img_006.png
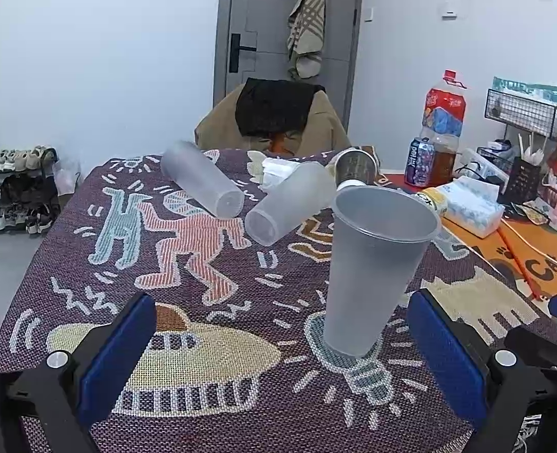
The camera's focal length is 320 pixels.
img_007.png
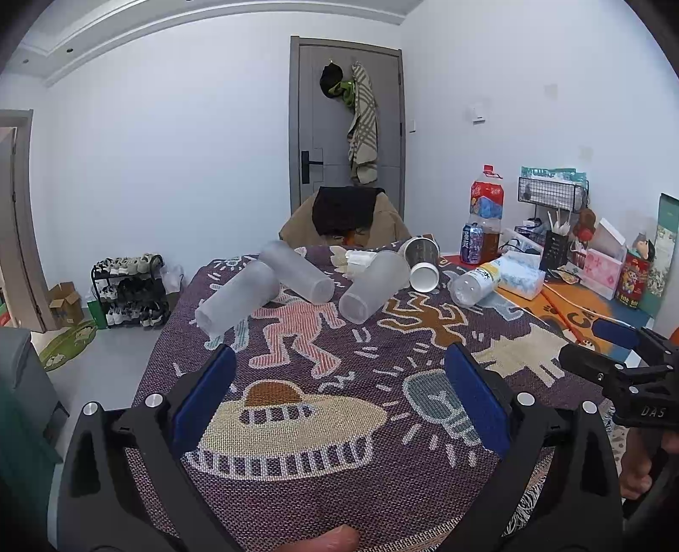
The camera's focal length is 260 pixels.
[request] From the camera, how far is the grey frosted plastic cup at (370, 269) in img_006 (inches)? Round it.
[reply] 9 in
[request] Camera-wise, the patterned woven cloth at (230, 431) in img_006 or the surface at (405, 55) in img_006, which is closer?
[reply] the patterned woven cloth at (230, 431) in img_006
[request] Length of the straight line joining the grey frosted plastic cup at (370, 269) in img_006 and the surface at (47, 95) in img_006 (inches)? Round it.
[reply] 80 in
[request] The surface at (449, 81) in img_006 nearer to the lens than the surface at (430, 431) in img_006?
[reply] no
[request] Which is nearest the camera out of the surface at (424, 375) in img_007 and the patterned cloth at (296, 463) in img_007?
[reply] the patterned cloth at (296, 463) in img_007
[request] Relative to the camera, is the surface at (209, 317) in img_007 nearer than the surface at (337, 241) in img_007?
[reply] yes
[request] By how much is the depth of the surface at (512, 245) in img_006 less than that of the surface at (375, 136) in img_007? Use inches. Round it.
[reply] 45 in
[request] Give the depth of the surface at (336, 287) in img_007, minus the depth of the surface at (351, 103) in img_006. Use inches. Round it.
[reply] -55 in
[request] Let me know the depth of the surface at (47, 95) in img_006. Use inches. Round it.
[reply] 55 in
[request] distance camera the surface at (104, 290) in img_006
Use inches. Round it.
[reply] 13 in
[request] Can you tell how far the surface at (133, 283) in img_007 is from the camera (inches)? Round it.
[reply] 59 in
